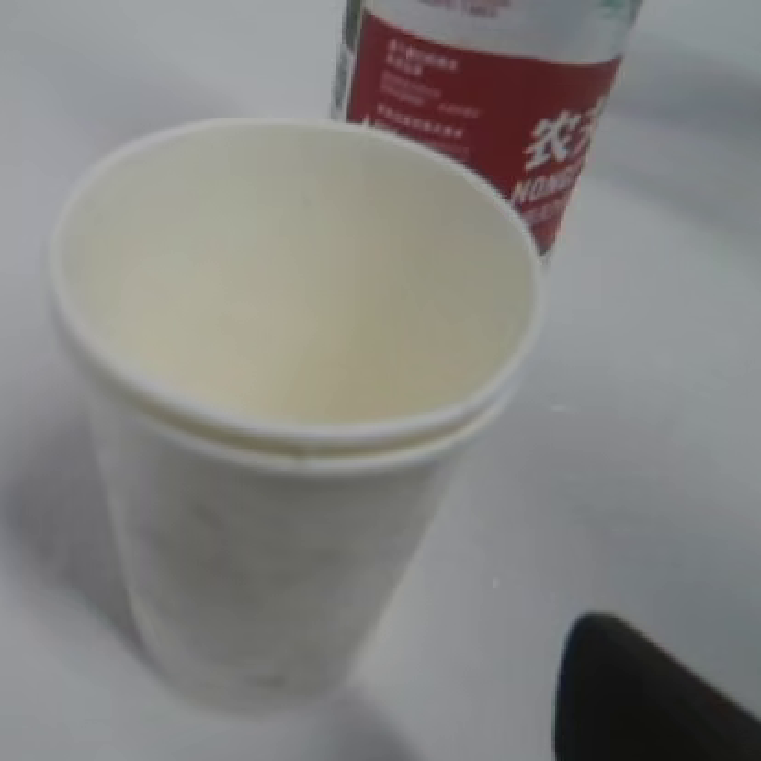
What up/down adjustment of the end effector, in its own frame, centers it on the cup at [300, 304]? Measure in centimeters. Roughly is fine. 3 up
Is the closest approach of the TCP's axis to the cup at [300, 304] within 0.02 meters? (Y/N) N
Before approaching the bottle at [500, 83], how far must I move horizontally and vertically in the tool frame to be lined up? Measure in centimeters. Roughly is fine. 4 right / 7 up
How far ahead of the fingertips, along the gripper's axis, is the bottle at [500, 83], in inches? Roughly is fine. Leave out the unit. 3
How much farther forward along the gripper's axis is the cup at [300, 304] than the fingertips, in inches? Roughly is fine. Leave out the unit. 2
